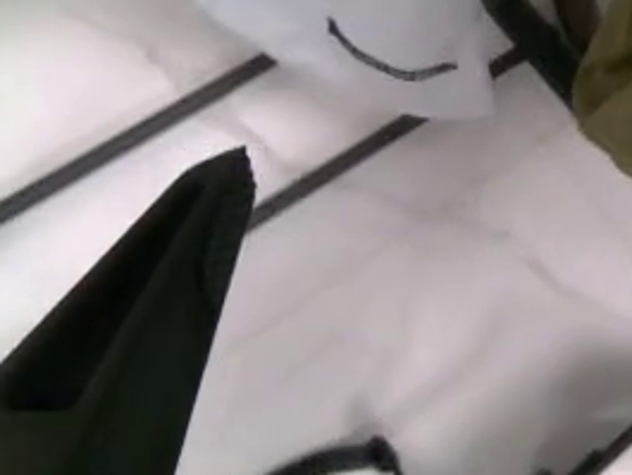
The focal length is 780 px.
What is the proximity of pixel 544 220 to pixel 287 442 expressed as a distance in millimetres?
325

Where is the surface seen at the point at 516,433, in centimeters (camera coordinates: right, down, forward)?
(18.5, 18.2, 70.5)

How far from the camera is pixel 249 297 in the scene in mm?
774

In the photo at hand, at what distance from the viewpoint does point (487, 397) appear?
71.8cm

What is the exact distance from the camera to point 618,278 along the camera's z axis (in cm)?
73.4

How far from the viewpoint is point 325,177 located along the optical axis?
31.20 inches

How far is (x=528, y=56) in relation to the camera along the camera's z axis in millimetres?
814

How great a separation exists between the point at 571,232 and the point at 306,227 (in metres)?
0.266

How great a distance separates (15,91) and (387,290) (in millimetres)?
432

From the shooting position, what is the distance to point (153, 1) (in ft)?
2.866

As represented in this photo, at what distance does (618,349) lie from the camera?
2.341ft

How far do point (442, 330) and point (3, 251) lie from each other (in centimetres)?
42.3

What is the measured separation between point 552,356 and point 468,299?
0.098m

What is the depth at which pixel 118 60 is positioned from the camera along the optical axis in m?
0.857

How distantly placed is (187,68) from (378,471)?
45.1 cm

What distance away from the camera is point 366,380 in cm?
73.8

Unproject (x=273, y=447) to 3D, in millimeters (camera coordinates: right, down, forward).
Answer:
(-34, 189, 732)

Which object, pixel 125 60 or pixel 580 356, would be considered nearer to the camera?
pixel 580 356

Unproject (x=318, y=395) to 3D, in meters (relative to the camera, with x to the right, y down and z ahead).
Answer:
(0.006, 0.145, 0.740)
